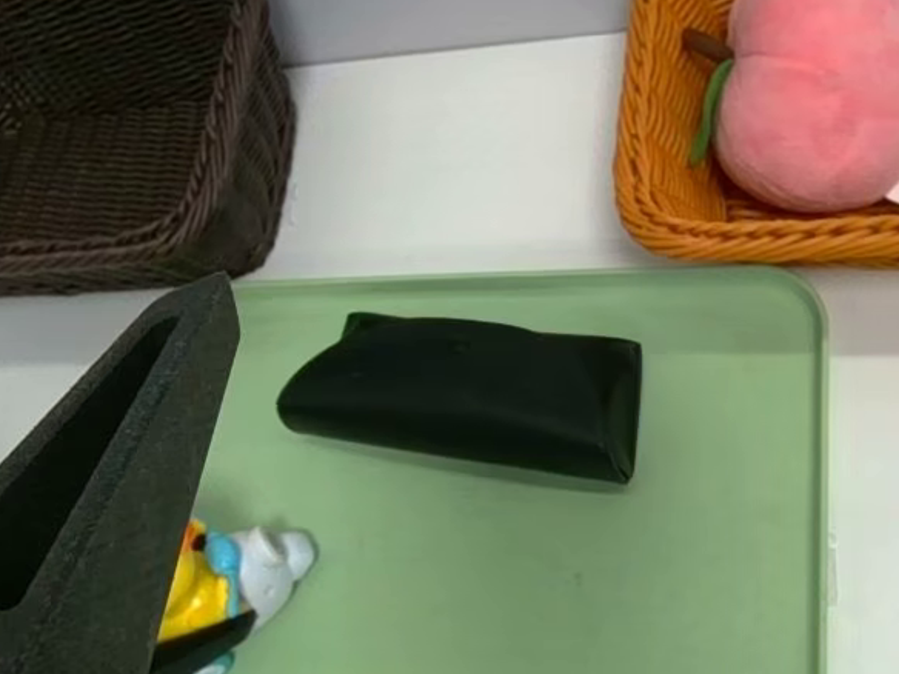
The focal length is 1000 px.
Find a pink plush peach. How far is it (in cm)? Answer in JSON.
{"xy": [836, 110], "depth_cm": 41.7}
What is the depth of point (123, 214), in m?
0.620
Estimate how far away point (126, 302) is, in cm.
60.8
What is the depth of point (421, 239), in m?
0.563
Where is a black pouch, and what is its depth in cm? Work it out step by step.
Location: (474, 391)
Edge pixels: (300, 370), (637, 413)
Size in pixels = √((637 - 300)² + (413 - 370)²) = 340 px
Real size ≈ 16.8 cm
Distance from the camera = focal length × real size / size in pixels = 1000 × 16.8 / 340 = 49.4 cm
